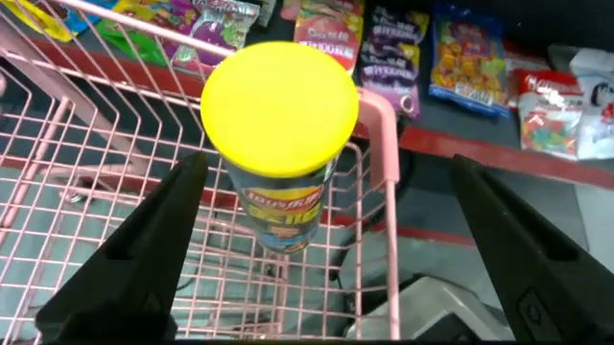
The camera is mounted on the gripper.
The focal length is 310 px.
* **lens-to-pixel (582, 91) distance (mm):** 591
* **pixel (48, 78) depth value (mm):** 326
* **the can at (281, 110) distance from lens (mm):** 138
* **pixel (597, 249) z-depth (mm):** 1046
